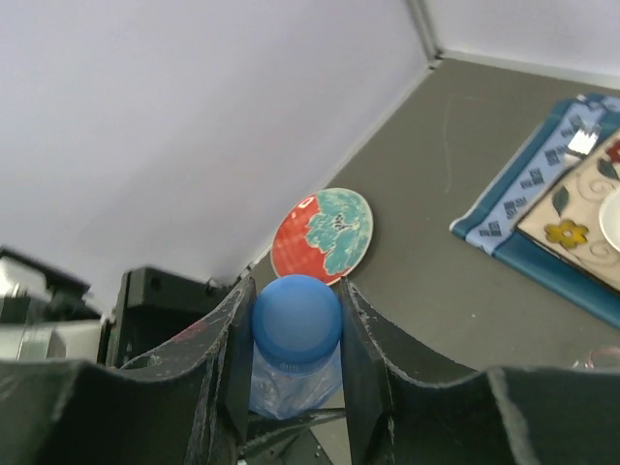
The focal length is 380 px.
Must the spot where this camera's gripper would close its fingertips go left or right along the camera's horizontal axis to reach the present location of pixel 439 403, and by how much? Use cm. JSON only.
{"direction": "right", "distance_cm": 1.9}

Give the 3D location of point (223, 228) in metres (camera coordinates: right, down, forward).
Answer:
(-0.185, -0.016, 0.812)

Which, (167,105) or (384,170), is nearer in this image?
(167,105)

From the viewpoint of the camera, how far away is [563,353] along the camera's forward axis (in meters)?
0.450

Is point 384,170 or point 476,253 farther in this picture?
point 384,170

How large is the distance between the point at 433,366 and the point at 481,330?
19.61 inches

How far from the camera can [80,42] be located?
0.539 metres

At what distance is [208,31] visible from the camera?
24.32 inches

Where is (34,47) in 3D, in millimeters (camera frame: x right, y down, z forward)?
(-379, -258, 517)

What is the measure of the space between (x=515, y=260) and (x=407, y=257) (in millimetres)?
162

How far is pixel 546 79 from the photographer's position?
65.5 cm

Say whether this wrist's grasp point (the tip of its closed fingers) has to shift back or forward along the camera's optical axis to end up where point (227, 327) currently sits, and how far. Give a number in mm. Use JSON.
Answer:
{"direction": "back", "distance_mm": 54}

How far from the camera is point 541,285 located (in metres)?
0.497

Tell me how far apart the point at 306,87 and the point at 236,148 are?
0.186m

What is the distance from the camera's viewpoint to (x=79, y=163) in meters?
0.610

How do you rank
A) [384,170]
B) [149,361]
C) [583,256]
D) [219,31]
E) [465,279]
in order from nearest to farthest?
1. [149,361]
2. [583,256]
3. [465,279]
4. [219,31]
5. [384,170]

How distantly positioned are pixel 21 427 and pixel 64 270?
0.775 meters

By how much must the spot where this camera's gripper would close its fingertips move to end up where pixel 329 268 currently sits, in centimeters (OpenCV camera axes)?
(3.9, 3.9, 53.2)

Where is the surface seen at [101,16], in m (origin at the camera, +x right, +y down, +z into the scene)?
(-0.299, -0.313, 0.538)

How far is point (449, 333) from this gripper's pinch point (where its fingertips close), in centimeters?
44.7

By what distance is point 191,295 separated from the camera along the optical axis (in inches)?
8.44

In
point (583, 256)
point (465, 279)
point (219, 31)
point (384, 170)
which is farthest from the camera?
point (384, 170)

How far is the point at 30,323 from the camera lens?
5.95 inches

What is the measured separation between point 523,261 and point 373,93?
1.670 feet

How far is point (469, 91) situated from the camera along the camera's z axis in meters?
0.736

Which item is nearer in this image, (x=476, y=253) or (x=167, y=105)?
(x=476, y=253)

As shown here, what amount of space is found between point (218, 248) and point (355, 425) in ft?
2.480
